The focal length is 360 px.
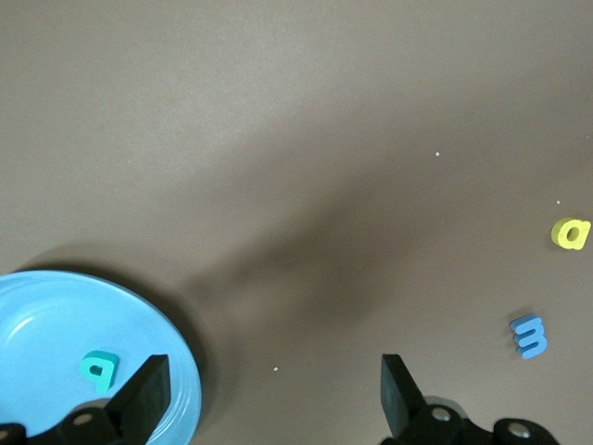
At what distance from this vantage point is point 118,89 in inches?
9.26

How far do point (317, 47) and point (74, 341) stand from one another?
279 mm

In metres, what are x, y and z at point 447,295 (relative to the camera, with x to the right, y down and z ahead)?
(0.122, 0.057, 0.295)

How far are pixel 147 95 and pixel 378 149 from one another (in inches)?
6.41

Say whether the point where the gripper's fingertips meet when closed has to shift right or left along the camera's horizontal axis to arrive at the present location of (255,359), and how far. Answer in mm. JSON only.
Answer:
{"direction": "left", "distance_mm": 26}

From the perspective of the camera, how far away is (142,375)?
0.130 metres

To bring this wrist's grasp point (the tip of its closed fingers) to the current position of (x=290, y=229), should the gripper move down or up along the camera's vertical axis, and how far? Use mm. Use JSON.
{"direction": "up", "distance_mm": 60}

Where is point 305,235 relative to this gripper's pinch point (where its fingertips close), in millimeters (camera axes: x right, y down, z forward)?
(15, -56, 107)

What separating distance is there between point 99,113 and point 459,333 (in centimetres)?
32.4

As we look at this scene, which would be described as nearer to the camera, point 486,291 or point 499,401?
point 486,291

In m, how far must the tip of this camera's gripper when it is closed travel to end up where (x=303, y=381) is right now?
0.157

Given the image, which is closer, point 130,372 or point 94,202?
point 94,202

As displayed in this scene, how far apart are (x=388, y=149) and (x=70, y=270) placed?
24.9cm

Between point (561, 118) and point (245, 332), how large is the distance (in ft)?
0.953

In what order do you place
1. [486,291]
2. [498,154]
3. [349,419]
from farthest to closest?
[349,419] → [486,291] → [498,154]

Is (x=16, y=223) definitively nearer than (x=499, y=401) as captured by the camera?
Yes

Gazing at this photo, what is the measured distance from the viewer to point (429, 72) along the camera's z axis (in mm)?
248

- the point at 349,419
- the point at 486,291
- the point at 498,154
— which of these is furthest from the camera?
the point at 349,419

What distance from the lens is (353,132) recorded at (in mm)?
255

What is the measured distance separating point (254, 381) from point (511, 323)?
225 mm

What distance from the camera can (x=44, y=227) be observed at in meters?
0.254

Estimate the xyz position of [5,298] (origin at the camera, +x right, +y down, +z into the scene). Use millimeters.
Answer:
(-210, 52, 254)

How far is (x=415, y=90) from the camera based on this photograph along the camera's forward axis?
0.822 ft

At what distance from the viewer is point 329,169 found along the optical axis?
260mm

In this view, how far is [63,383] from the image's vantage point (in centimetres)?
28.1

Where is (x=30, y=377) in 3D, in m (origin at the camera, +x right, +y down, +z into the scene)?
(-0.210, 0.118, 0.277)

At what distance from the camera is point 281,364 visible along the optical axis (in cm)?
29.8
